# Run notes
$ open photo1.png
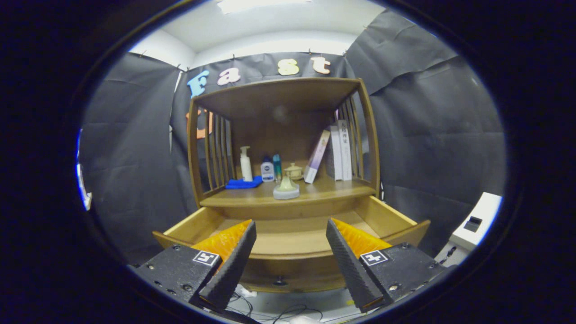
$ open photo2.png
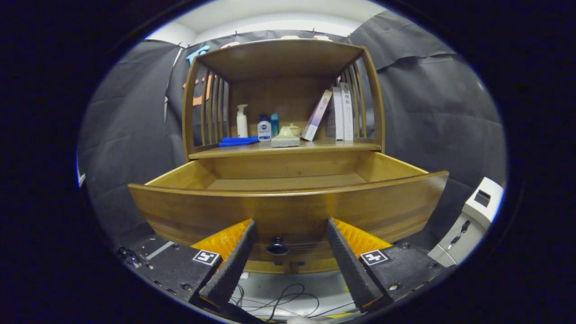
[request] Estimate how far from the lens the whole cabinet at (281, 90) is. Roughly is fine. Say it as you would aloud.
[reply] sixty-one centimetres
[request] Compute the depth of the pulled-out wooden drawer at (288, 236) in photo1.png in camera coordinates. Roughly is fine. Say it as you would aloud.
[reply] thirty-six centimetres
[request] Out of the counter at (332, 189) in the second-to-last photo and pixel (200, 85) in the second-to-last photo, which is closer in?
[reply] the counter at (332, 189) in the second-to-last photo
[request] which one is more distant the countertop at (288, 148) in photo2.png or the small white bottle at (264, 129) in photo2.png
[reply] the small white bottle
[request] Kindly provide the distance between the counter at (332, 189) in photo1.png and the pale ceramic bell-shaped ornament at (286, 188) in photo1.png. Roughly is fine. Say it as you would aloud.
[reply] sixteen centimetres
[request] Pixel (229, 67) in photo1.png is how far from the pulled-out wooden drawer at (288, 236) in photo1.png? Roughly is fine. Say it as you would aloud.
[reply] one hundred sixty-eight centimetres
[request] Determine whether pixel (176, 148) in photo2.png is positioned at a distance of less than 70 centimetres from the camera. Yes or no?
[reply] no
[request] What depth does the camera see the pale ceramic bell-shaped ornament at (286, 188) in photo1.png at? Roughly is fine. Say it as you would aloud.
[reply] thirty-nine centimetres
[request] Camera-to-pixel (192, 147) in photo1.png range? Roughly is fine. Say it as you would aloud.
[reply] thirty-seven centimetres
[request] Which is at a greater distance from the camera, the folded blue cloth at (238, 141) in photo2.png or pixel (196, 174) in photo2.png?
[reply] the folded blue cloth at (238, 141) in photo2.png
